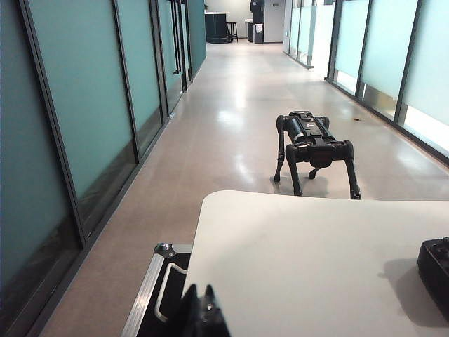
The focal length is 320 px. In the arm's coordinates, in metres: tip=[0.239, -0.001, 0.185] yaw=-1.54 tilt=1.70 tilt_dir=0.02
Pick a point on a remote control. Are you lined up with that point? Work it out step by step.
Remote control: pixel (436, 270)
Spot straight below the gripper: below the picture
Gap right in the picture ≈ 0.253 m
Gap up in the picture ≈ 0.248 m
Picture right, in the arm's axes = (cos(yaw), sin(yaw)) = (cos(-1.54), sin(-1.54)) = (0.031, -1.000)
Picture up, in the arm's axes = (-sin(yaw), cos(yaw)) = (1.000, 0.031)
Move = gap right × picture right + gap up × picture up = 0.253 × (0.031, -1.000) + 0.248 × (1.000, 0.031) = (0.256, -0.245) m
Goal = tip + move = (0.239, -0.001) + (0.256, -0.245) = (0.495, -0.246) m
Distance to move = √(0.256² + (-0.245)²) = 0.354 m
Lined up (within 0.02 m)? 0.354 ≥ 0.02, so no
